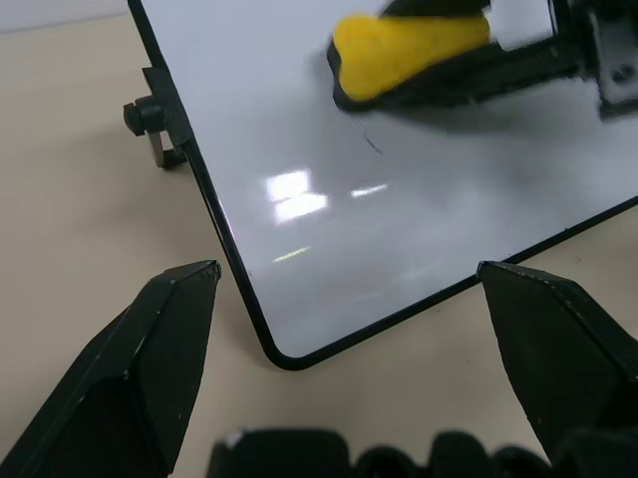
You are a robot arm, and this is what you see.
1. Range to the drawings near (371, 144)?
The drawings near (371, 144) sits about 0.172 metres away.
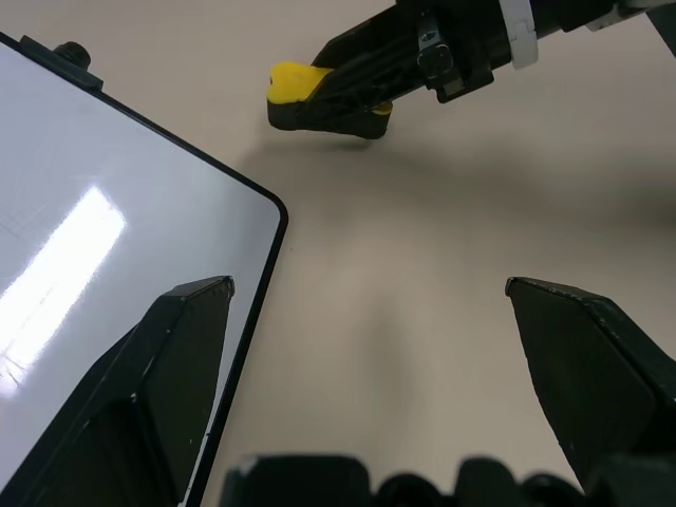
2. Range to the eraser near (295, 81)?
The eraser near (295, 81) sits about 0.211 metres away.
